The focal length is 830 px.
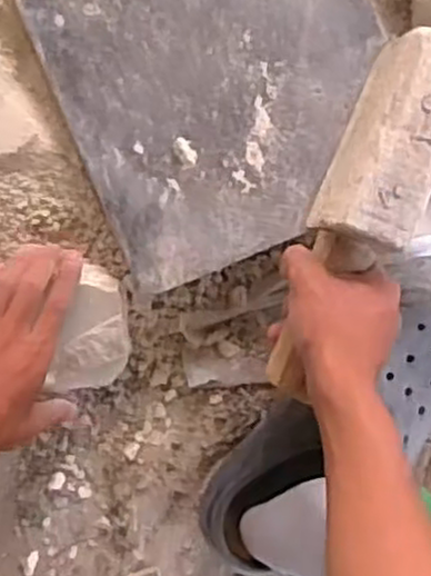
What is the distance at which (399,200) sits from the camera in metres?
0.525

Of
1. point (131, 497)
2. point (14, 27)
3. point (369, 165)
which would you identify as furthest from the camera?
point (131, 497)

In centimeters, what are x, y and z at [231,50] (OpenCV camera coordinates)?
(1.2, -17.4, 61.4)

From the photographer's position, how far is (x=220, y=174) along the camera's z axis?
617mm

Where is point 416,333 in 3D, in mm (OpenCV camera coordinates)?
(152, 34, 629)

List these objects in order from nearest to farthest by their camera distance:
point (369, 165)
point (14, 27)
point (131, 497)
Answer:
point (369, 165)
point (14, 27)
point (131, 497)

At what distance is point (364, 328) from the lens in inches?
20.24

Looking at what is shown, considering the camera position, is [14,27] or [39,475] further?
[39,475]

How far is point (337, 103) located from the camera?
628mm

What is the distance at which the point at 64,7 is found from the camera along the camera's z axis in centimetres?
59.5

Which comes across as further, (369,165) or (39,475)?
(39,475)

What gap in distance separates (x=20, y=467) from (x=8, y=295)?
16.6 centimetres

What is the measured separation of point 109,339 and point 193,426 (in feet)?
0.356

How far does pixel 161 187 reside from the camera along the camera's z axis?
24.00 inches

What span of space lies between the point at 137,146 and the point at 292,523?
0.992 feet

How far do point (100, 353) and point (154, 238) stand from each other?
0.325 feet

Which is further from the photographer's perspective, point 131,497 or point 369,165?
point 131,497

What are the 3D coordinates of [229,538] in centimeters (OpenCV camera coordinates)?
(1.1, 19.6, 64.3)

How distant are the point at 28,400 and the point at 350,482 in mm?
243

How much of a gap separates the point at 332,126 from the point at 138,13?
0.164 m

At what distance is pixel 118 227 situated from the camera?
1.993ft

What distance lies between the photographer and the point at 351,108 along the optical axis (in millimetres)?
627

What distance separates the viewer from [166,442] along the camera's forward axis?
67.7 centimetres
